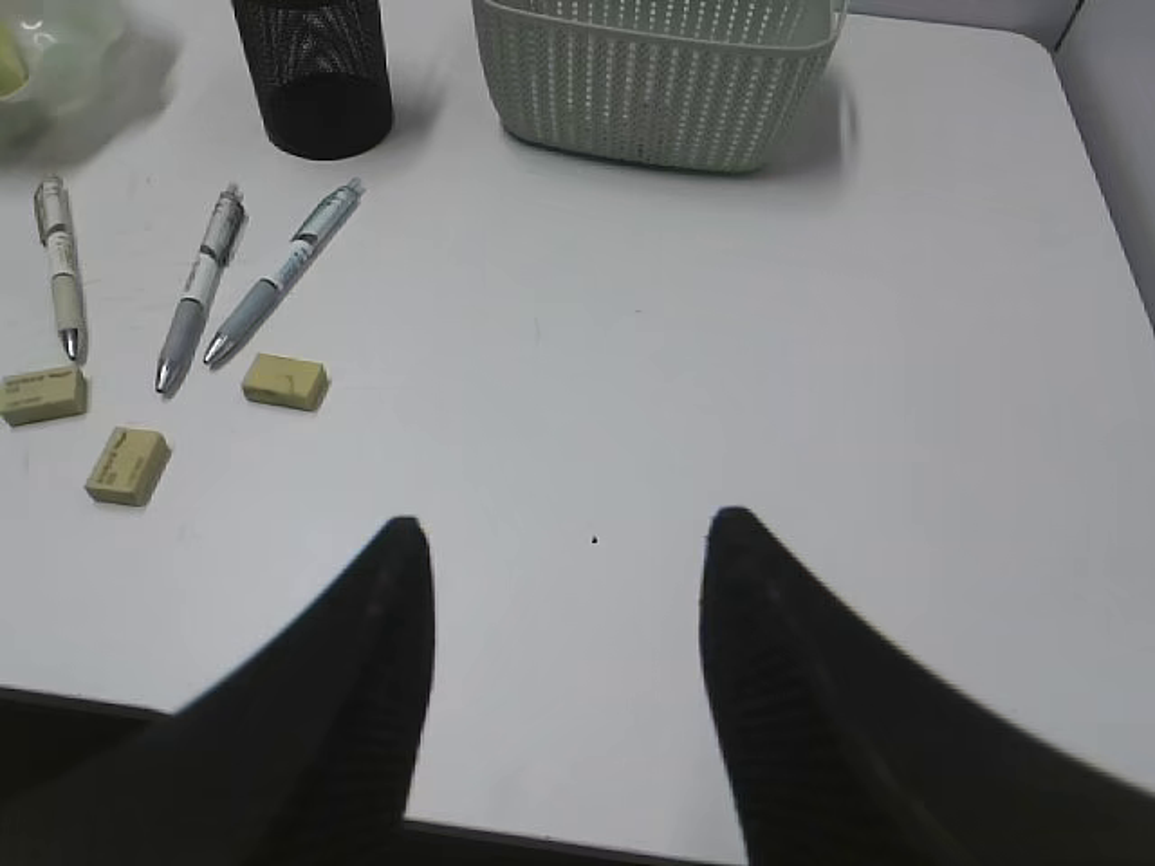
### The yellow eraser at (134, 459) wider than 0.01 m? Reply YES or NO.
YES

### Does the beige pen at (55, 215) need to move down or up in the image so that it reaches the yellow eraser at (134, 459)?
down

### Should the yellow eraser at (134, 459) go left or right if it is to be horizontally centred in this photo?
right

